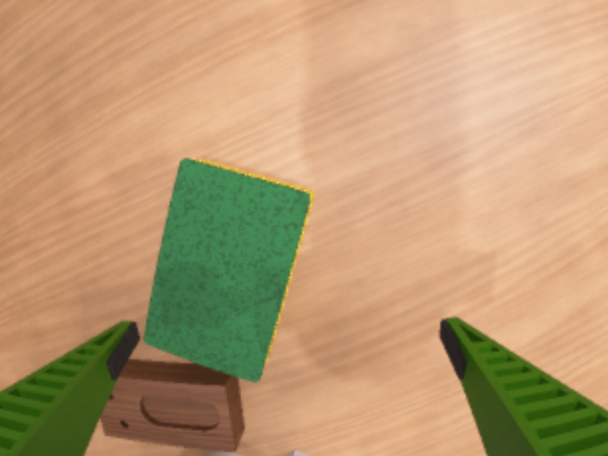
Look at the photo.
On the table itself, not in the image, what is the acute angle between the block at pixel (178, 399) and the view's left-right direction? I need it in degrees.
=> 3
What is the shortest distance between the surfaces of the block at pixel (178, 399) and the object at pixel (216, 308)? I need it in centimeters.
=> 1
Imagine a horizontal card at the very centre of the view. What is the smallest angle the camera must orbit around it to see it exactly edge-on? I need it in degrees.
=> 81
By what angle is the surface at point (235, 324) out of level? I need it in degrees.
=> 0
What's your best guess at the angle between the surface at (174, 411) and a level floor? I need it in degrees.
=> 1
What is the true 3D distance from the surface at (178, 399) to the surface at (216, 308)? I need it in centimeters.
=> 7
